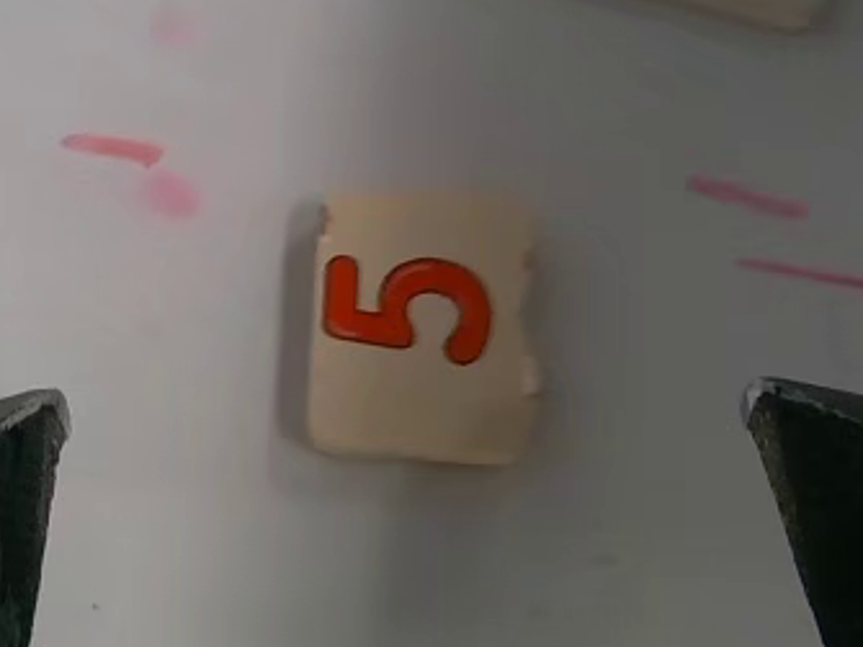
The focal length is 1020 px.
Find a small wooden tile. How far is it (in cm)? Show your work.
Pixel: (421, 364)
Edge pixels: (315, 318), (523, 333)
Apparent size = √((523 - 315)² + (333 - 318)²) = 209 px
Real size ≈ 2.6 cm
Distance from the camera = focal length × real size / apparent size = 1020 × 2.6 / 209 = 12.7 cm
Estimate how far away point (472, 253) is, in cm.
13.1
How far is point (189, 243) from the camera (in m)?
0.14
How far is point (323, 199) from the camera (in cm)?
13.9
